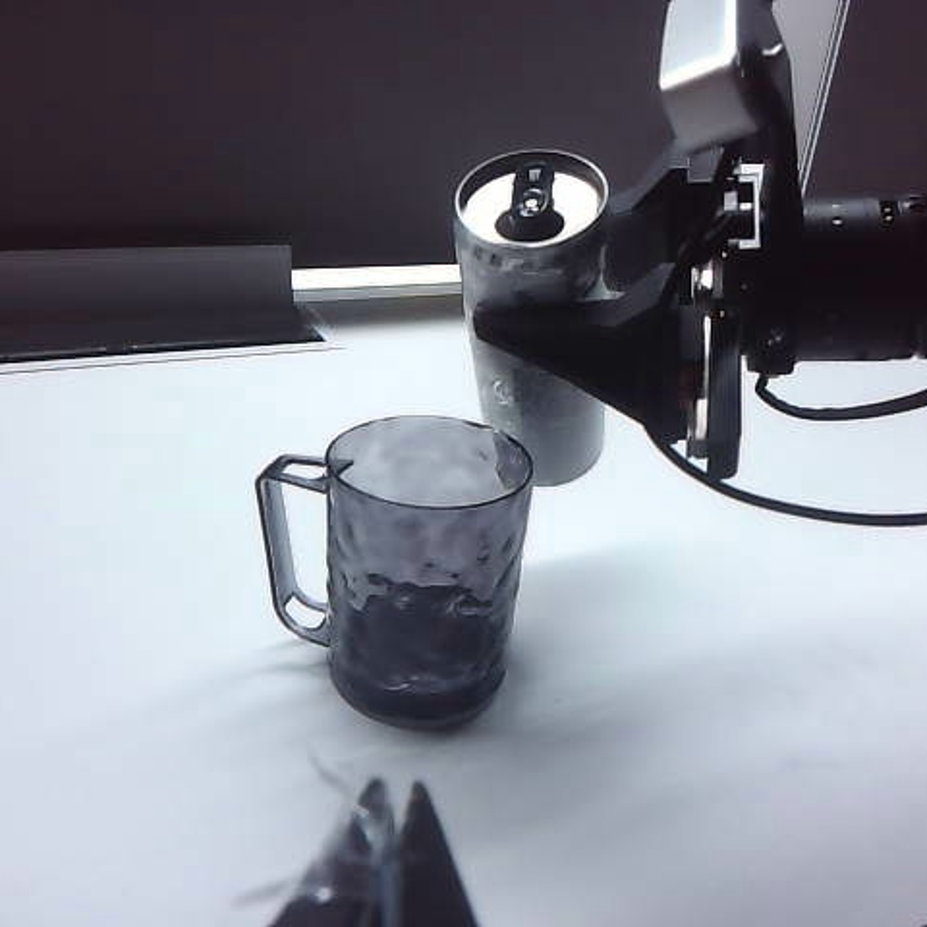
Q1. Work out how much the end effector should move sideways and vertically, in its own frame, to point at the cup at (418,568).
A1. Move 1.3 cm left and 9.7 cm down.

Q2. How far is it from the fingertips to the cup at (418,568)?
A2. The gap is 20.6 cm.

